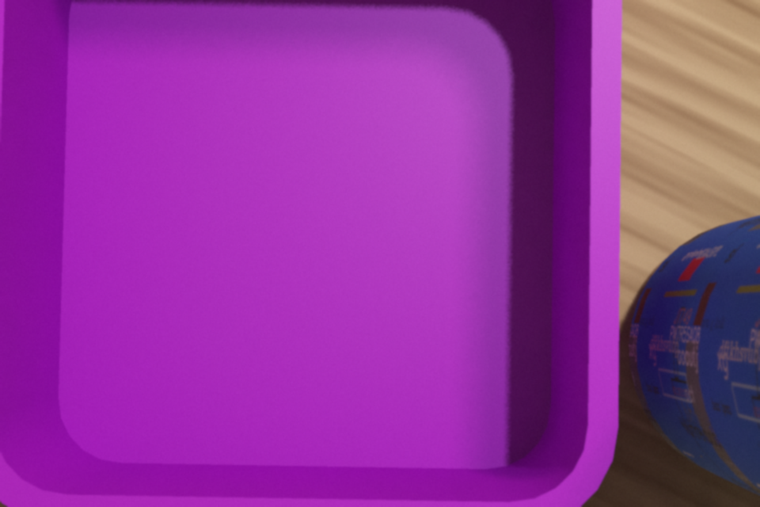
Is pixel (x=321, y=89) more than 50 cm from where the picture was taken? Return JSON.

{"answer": false}

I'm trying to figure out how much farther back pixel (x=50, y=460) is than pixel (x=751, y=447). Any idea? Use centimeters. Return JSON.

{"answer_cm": 6.7}

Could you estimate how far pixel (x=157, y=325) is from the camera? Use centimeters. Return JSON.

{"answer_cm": 34.2}

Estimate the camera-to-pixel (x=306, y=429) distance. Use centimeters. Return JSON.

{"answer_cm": 34.1}

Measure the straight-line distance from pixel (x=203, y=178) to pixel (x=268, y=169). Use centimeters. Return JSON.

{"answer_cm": 1.7}

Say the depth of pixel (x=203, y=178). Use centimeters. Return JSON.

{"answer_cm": 34.3}

